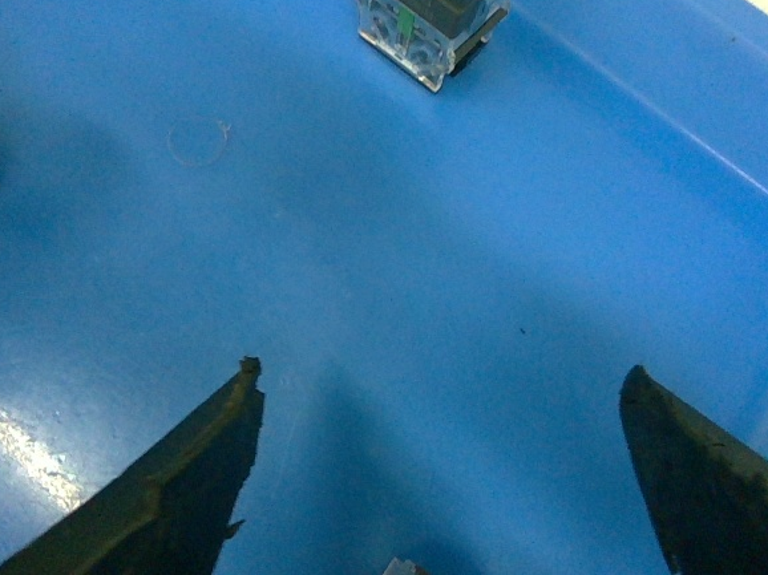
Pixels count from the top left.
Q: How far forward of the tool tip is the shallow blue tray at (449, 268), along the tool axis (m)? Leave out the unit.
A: 0.048
